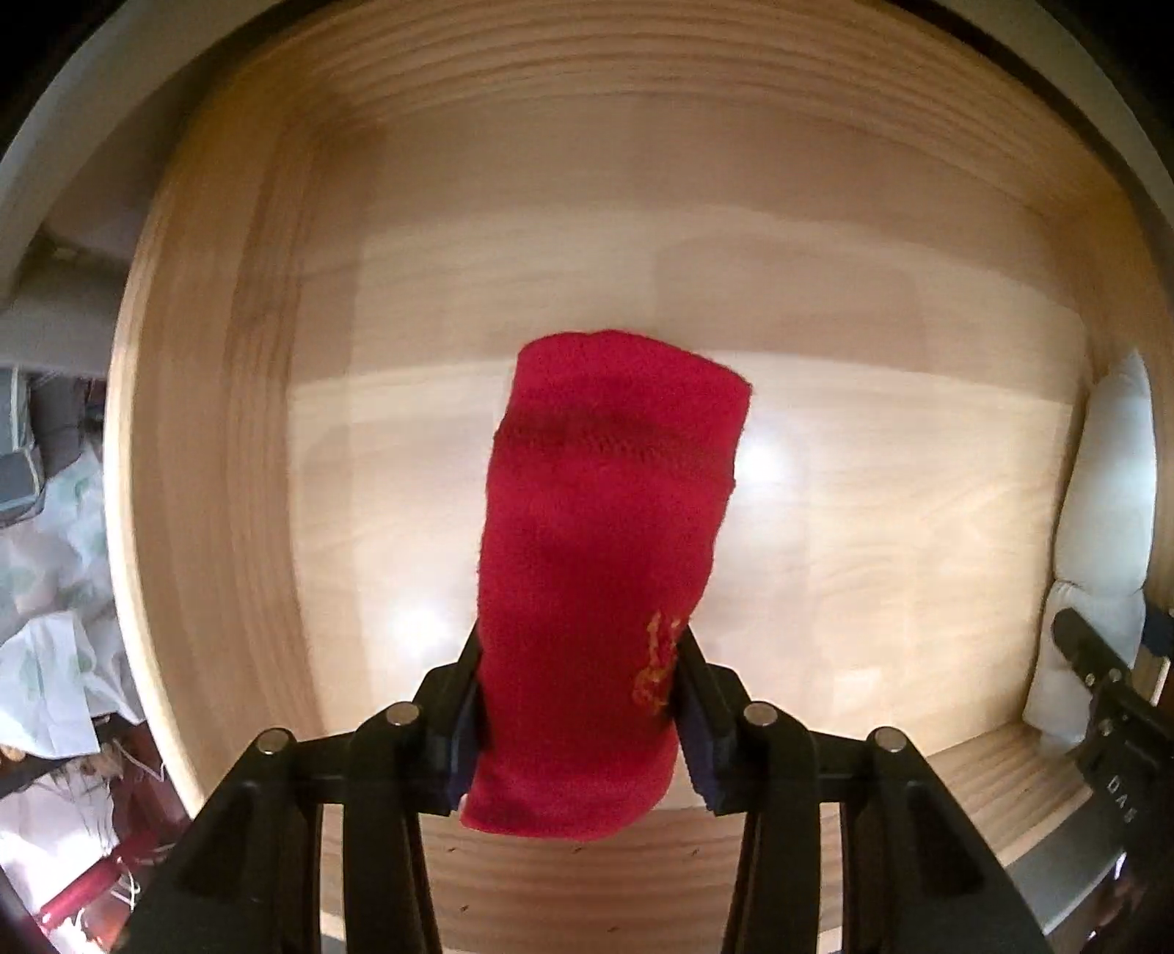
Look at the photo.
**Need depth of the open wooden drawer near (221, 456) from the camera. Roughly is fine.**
10cm, roughly.

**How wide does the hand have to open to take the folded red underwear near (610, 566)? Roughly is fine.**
Around 5cm, I'd say.

